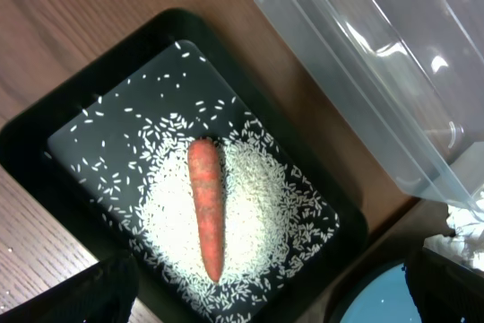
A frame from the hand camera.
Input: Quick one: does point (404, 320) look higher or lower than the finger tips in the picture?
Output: lower
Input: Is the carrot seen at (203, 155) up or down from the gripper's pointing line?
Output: down
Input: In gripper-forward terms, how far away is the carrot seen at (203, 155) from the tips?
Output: 0.159 m
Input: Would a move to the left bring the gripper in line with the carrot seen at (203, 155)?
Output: yes
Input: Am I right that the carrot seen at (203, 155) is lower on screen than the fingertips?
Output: no
